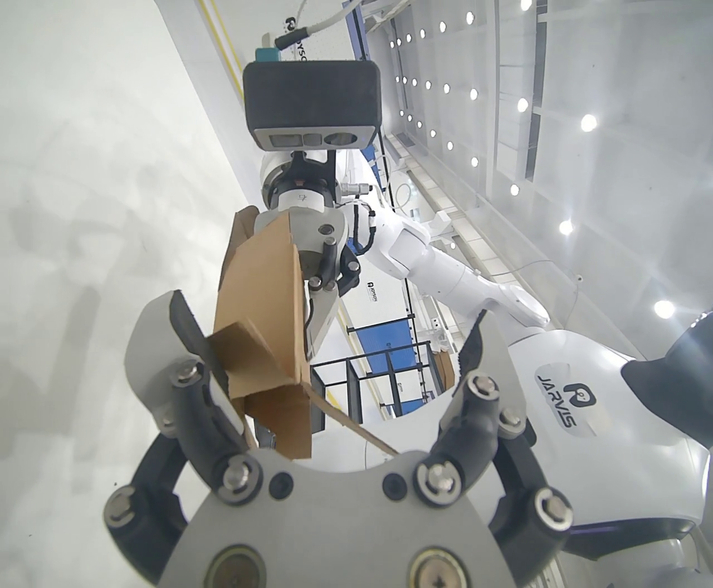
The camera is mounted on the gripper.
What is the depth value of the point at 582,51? 274 centimeters.
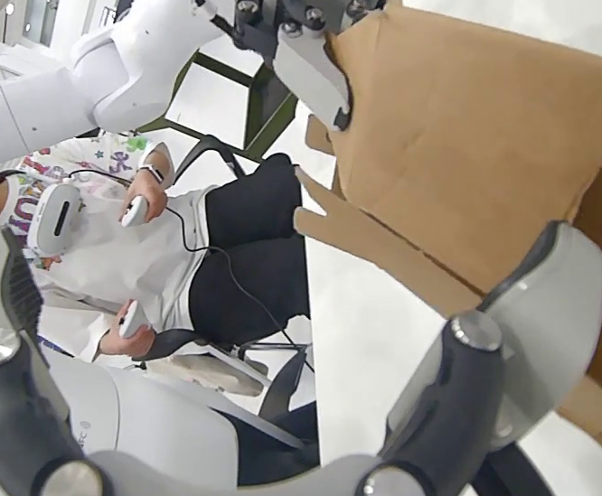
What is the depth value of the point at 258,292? 84 centimeters.
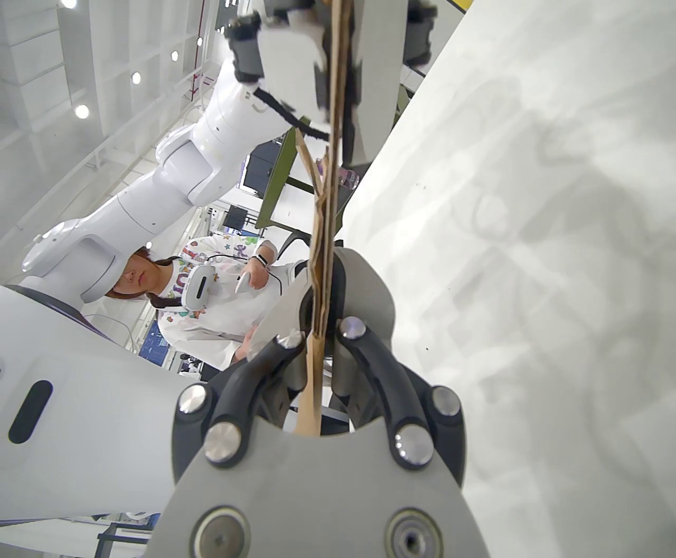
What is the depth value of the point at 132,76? 424 centimeters.
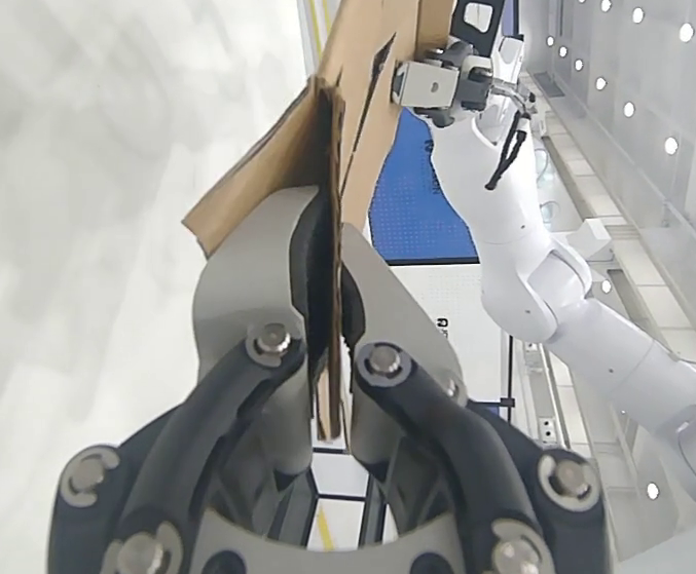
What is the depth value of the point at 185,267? 35 centimeters.
